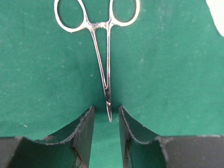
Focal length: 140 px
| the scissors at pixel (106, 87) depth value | 13.8 cm |
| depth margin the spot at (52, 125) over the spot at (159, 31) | 3.4 cm |
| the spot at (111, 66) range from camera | 12.9 cm |
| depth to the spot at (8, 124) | 14.7 cm |
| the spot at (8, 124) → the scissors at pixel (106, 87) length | 11.5 cm |
